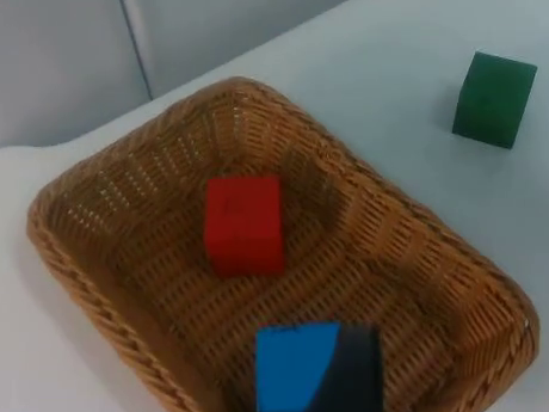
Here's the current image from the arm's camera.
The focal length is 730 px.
the red cube @ x=242, y=222 grasp width (meters):
0.049
the blue cube @ x=287, y=376 camera range (meters):
0.404
the red cube @ x=242, y=222 → the basket @ x=425, y=213 length (meters):
0.117
